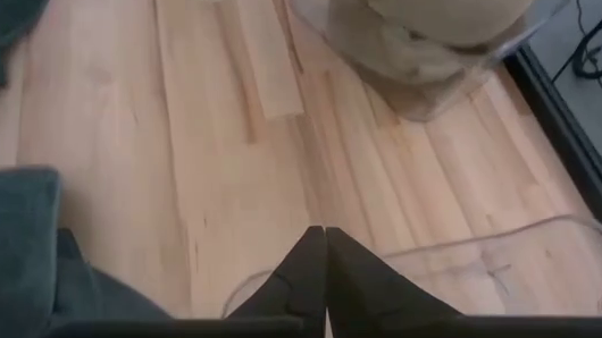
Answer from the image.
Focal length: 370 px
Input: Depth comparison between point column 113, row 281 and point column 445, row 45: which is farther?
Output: Measured from the camera, the farther of point column 113, row 281 and point column 445, row 45 is point column 445, row 45.
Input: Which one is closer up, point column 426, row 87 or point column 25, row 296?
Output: Between point column 426, row 87 and point column 25, row 296, the one more in the foreground is point column 25, row 296.
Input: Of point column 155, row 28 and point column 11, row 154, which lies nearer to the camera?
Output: Of point column 11, row 154 and point column 155, row 28, the one nearer the lens is point column 11, row 154.
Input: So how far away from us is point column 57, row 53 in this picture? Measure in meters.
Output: Judging by eye, point column 57, row 53 is 0.381 m from the camera.
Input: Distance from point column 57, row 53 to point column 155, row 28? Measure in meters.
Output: The vector from point column 155, row 28 to point column 57, row 53 has a length of 0.103 m.
